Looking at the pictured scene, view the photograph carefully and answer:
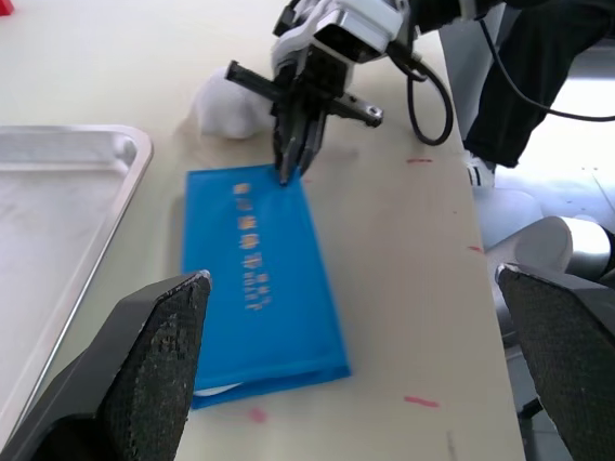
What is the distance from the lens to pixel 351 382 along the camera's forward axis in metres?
0.214

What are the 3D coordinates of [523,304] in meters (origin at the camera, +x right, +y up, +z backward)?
(0.048, -0.016, -0.092)

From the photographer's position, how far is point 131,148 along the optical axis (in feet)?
1.120

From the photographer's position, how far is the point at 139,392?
0.211 feet

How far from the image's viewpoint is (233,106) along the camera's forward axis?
346mm

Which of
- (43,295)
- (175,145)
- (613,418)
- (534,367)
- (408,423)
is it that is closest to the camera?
(613,418)

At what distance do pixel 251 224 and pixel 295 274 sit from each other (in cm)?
4.9

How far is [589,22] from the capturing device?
2.819ft

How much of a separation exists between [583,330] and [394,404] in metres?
0.151

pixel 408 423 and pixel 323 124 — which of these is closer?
pixel 408 423

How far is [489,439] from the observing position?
0.191m

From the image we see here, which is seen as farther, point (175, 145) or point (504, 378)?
point (175, 145)

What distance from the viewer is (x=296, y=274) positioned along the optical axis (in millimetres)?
248

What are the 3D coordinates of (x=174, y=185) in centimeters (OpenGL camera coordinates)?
(-10.1, 3.4, -32.8)

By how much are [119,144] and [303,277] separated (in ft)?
0.676

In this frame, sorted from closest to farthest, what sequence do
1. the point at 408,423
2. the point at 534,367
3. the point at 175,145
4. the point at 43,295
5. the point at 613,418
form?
1. the point at 613,418
2. the point at 534,367
3. the point at 408,423
4. the point at 43,295
5. the point at 175,145

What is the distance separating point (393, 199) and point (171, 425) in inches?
10.08

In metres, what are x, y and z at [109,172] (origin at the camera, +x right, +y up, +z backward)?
(-0.160, 0.047, -0.346)

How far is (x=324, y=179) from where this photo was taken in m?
0.326

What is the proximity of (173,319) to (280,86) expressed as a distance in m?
0.253

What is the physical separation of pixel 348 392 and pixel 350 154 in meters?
0.199

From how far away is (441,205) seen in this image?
304 millimetres

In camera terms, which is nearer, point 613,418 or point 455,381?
point 613,418
